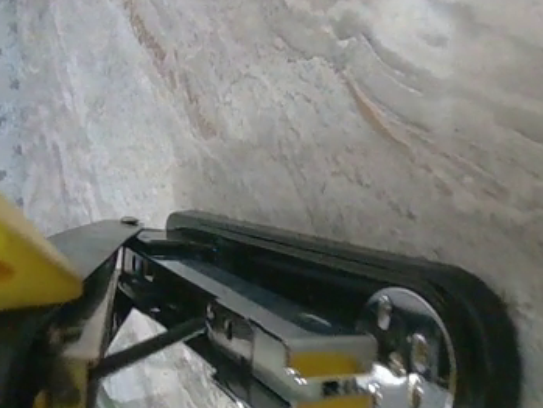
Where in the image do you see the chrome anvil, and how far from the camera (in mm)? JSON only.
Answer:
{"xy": [406, 362], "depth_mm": 107}

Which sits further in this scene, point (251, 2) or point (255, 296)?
point (251, 2)

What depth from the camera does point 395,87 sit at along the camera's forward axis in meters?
0.124

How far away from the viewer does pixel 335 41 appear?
142 mm

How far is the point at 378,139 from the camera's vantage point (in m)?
0.129

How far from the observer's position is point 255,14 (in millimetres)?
175

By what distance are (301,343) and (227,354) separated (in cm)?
2.7

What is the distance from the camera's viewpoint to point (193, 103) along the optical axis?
0.721ft

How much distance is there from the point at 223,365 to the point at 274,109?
0.072 meters

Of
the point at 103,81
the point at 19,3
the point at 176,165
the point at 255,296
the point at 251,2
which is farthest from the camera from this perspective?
the point at 19,3

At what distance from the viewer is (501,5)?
0.323ft

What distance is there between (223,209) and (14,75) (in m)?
0.497

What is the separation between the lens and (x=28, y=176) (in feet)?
1.839

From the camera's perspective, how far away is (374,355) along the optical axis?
0.368 ft

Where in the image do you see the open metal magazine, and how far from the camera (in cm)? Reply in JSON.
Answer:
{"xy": [280, 355], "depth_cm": 11.0}

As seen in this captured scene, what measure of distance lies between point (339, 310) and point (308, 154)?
0.147ft

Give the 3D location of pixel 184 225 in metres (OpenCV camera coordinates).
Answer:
(-0.028, 0.007, 0.207)

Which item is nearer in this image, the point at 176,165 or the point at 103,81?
the point at 176,165

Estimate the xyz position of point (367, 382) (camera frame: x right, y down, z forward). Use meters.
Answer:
(0.018, 0.034, 0.114)
